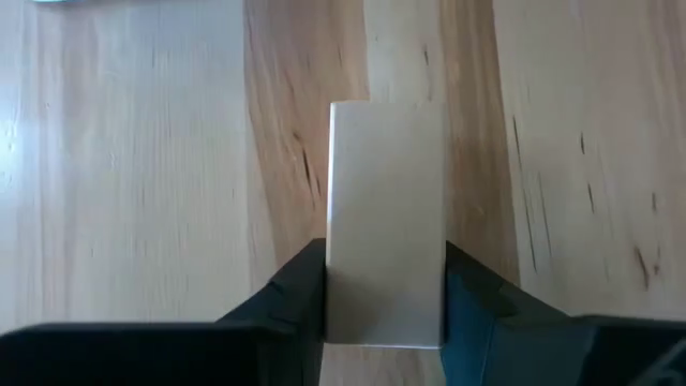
End to end, the plain wood block at (387, 139) spans about 2.4 inches.
A grasp on the plain wood block at (387, 139) requires a jaw opening of about 1.1 inches.
The depth of the plain wood block at (387, 139) is 3.4 inches.
